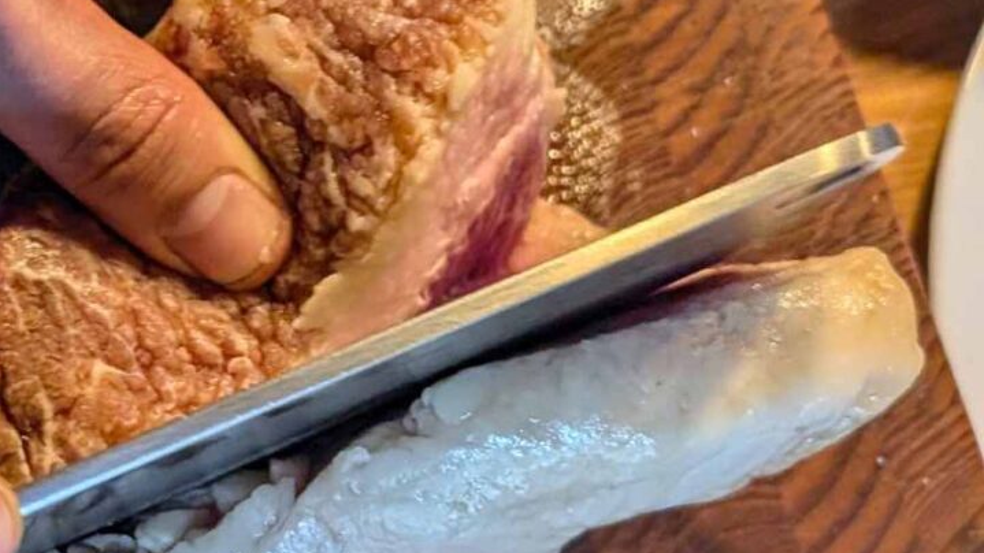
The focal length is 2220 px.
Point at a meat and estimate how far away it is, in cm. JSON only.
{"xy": [408, 524], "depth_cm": 30.9}
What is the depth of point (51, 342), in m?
0.30
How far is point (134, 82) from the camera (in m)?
0.30
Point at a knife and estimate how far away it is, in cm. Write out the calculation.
Location: (441, 341)
Edges: (28, 524), (897, 138)
Span in the image = sqrt((897 - 28)^2 + (524 - 138)^2) = 951 px
Real span: about 12.4 cm
Distance from the camera = focal length * real span / span in the image = 2220 * 12.4 / 951 = 28.9 cm
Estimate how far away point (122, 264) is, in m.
0.32
